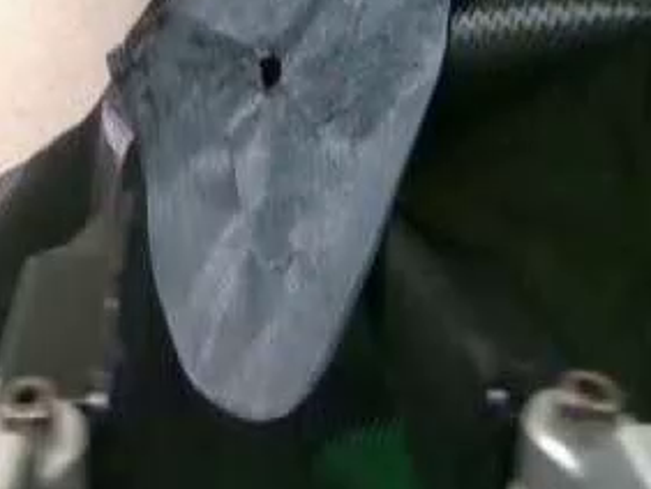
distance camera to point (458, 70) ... 9.9 centimetres
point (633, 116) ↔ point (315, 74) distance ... 3.8 centimetres
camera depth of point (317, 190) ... 9.9 centimetres
